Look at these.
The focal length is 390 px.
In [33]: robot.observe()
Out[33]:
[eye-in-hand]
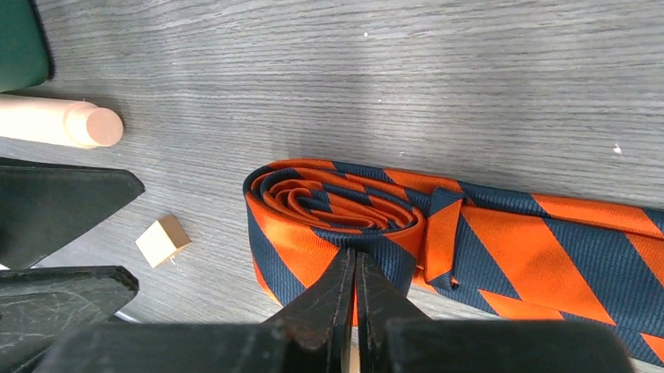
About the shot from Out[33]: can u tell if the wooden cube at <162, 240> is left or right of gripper left
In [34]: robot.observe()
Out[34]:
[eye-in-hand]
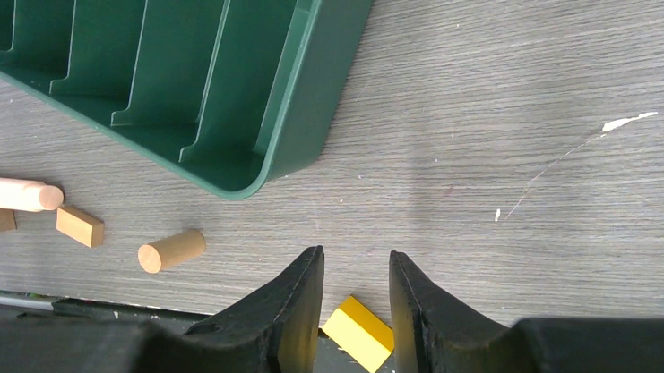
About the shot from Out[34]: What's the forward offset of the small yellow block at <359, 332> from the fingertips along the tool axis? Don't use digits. three centimetres
